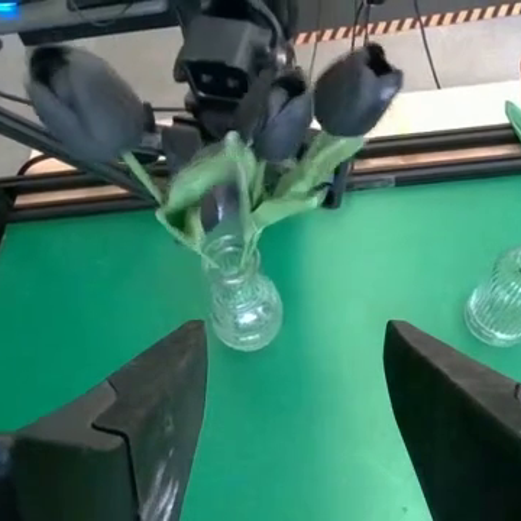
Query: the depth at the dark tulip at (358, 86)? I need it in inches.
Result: 8.9 in from the camera.
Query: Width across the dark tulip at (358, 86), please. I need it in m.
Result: It measures about 0.046 m.
